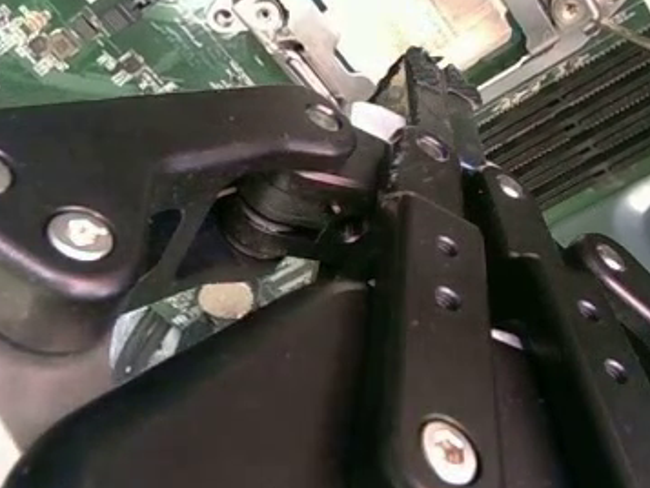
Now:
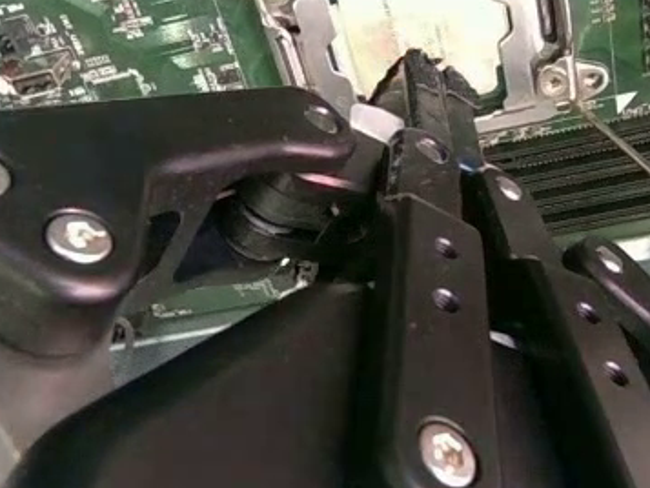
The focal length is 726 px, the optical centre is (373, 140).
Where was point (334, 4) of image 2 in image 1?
[324, 11]
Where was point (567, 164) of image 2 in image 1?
[620, 86]
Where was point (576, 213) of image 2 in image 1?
[649, 132]
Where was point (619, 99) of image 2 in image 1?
[649, 1]
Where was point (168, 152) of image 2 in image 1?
on the gripper
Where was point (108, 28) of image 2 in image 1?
hidden
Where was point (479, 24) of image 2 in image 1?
out of view
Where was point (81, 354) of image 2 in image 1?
on the gripper
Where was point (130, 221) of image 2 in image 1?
on the gripper
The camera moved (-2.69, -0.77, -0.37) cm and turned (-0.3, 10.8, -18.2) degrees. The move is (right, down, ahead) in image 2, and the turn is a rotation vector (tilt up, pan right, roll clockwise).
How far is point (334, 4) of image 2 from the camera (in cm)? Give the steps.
In image 1: (324, 11)
Lens distortion: small
Corrected for the turn = (324, 11) rotated by (0.3, -10.8, 18.2) degrees = (231, -27)
Parallax in x = 231 - 334 = -103 px
Pixels from centre = 231 - 373 = -142 px
Depth = (focal length × move right - pixels from centre × move ahead) / parallax = (726 × (-2.69) - (-142) × (-0.37)) / (-103) = (-1952.94 - 52.54) / (-103) = -2005.48 / (-103) = 19.5 cm
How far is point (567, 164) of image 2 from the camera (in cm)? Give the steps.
In image 1: (620, 86)
Lens distortion: small
Corrected for the turn = (620, 86) rotated by (0.3, -10.8, 18.2) degrees = (482, 140)
Parallax in x = 482 - 567 = -85 px
Pixels from centre = 482 - 373 = 109 px
Depth = (focal length × move right - pixels from centre × move ahead) / parallax = (726 × (-2.69) - 109 × (-0.37)) / (-85) = (-1952.94 - (-40.33)) / (-85) = -1912.61 / (-85) = 22.5 cm
